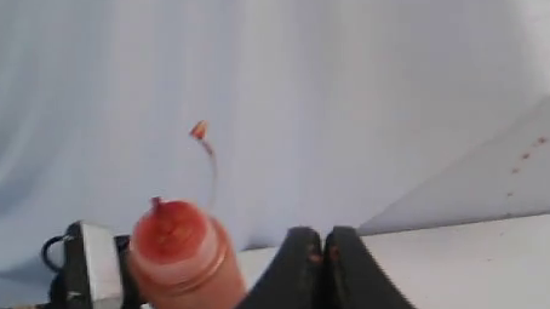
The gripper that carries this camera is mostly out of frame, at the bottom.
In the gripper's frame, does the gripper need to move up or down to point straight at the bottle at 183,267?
down
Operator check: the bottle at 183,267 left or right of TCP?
left
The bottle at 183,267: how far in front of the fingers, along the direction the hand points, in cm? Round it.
25
